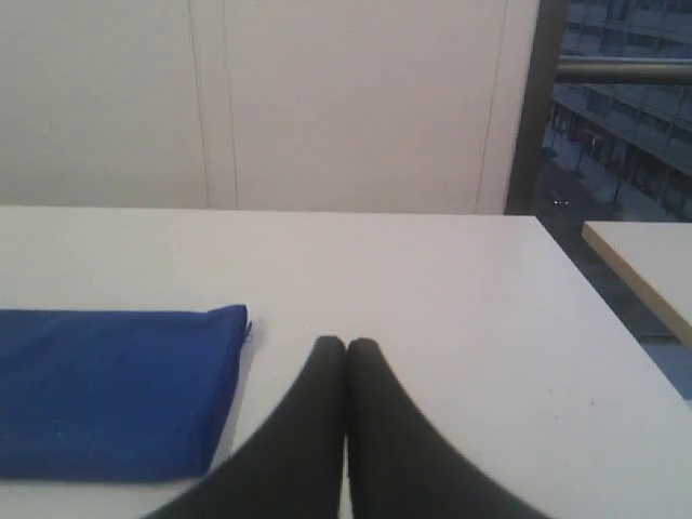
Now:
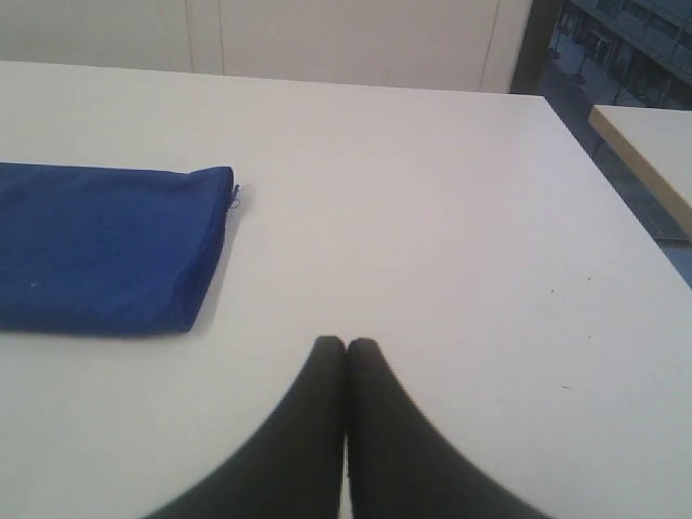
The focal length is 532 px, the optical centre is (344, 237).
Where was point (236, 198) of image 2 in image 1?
[249, 334]
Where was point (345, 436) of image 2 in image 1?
on the gripper
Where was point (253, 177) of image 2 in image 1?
[265, 311]
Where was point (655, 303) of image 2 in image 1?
[658, 426]
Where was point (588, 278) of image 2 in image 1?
[591, 402]
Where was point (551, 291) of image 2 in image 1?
[556, 418]
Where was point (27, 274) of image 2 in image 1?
[54, 423]
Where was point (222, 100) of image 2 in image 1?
[236, 233]
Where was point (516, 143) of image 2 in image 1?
[512, 263]
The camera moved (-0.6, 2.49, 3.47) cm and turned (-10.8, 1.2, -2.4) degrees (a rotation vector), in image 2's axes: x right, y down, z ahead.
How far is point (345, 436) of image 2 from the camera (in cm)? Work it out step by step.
Same point in image 1: it moves with the camera, so can't triangulate
Depth ≈ 9.8 cm
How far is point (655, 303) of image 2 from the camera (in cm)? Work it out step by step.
Same point in image 1: (658, 426)
Lens distortion: small
With the camera's turn undone = (658, 426) rotated by (10.8, -1.2, 2.4) degrees = (623, 329)
Disparity in x = 623 − 655 = -32 px
Pixels from centre = 623 − 344 = 279 px
Depth = (focal length × move right − pixels from centre × move ahead) / disparity = (532 × (-0.6) − 279 × 3.47) / (-32) = (-319.2 − 968.13) / (-32) = -1287.33 / (-32) = 40.2 cm
